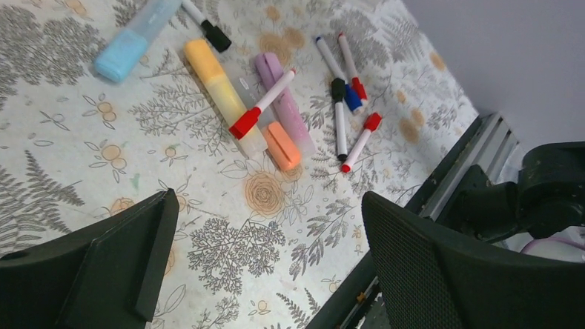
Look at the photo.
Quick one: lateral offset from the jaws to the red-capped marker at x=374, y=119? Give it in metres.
Right by 0.126 metres.
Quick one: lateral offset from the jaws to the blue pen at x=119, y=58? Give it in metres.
Left by 0.114 metres.
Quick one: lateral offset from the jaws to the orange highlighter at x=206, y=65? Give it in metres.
Left by 0.056 metres.
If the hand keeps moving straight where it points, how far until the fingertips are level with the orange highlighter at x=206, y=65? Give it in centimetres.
Roughly 16.0 centimetres.
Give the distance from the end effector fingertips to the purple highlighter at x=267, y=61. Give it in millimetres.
Roughly 208 millimetres.
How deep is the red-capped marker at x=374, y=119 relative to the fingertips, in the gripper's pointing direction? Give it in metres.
Roughly 0.202 metres.
